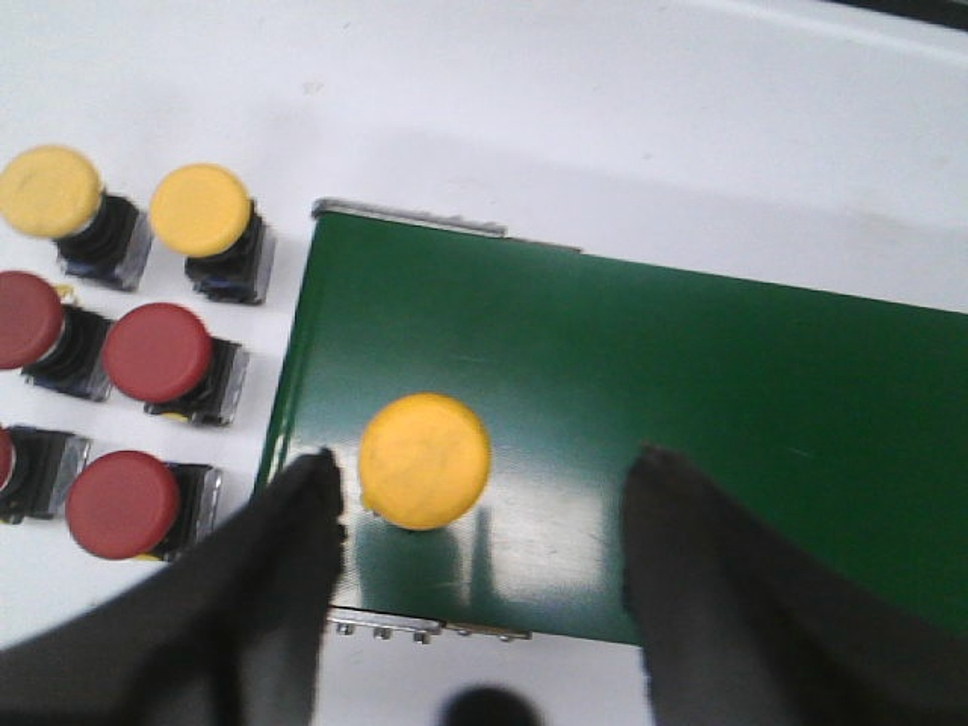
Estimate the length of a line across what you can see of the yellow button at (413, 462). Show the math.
Actual span ≈ 3.7 cm
Edge pixels: (360, 462), (489, 462)
Apparent span = 489 − 360 = 129 px
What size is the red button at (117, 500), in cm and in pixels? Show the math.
Actual span ≈ 3.7 cm
Edge pixels: (86, 468), (157, 540)
Apparent span = √((157 − 86)² + (540 − 468)²) = 101 px
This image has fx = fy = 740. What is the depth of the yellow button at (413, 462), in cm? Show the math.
Distance from the camera = focal length × actual span ÷ apparent span = 740 × 3.7 ÷ 129 = 21.2 cm
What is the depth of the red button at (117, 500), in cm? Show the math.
Distance from the camera = focal length × actual span ÷ apparent span = 740 × 3.7 ÷ 101 = 27.1 cm
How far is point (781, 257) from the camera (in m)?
0.39
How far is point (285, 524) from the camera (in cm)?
9.5
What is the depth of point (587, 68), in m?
0.41
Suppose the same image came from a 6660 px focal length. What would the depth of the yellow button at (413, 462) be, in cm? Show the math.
Distance from the camera = focal length × actual span ÷ apparent span = 6660 × 3.7 ÷ 129 = 191.0 cm
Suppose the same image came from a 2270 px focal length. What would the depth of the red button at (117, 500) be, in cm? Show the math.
Distance from the camera = focal length × actual span ÷ apparent span = 2270 × 3.7 ÷ 101 = 83.2 cm
